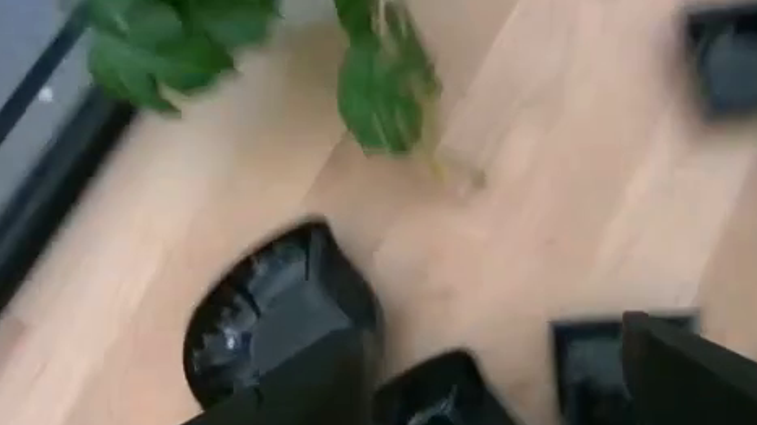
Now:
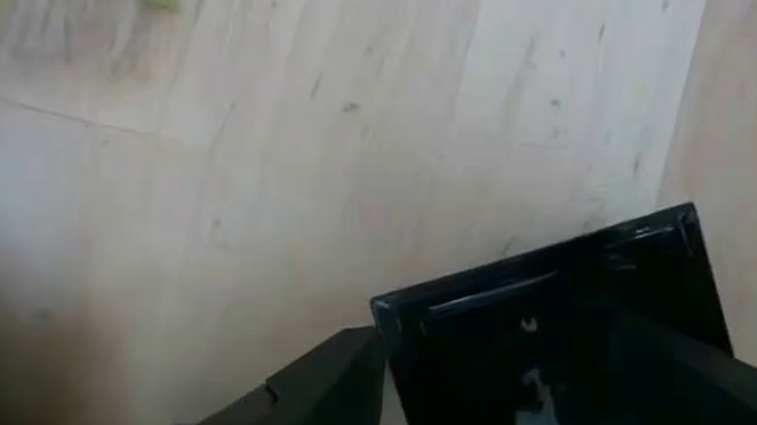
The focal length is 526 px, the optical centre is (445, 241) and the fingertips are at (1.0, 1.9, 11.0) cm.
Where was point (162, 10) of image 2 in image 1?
[480, 187]
